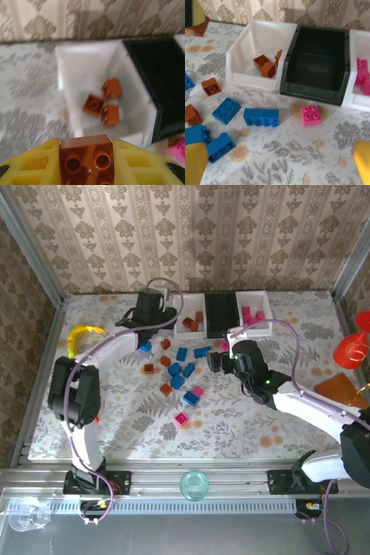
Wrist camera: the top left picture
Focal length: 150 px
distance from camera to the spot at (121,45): 27.0 centimetres
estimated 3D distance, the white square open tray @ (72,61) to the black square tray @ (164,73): 20.8 centimetres
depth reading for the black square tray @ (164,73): 33.7 centimetres
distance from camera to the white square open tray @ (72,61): 26.5 centimetres
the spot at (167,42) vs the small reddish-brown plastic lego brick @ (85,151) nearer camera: the small reddish-brown plastic lego brick @ (85,151)
